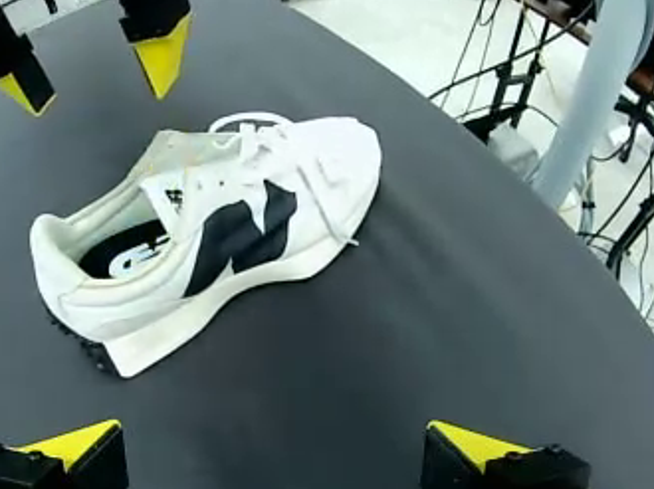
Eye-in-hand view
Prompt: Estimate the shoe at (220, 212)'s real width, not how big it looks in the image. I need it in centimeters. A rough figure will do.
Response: 12

